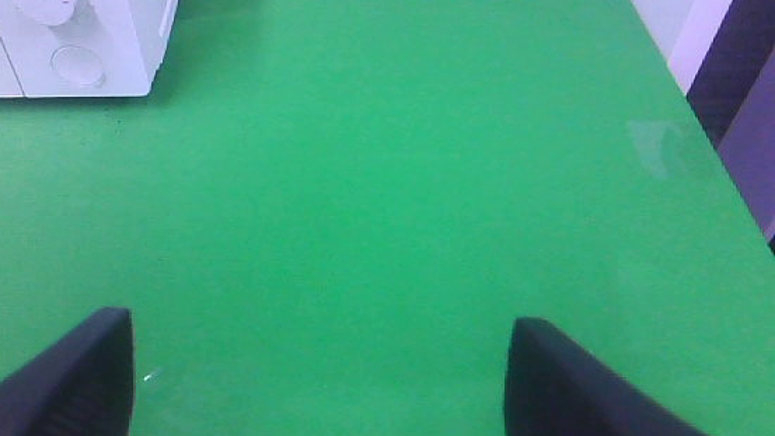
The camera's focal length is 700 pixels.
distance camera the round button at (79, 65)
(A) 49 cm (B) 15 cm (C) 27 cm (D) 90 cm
(A) 49 cm
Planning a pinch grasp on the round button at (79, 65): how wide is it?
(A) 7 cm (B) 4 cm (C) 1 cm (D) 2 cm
(B) 4 cm
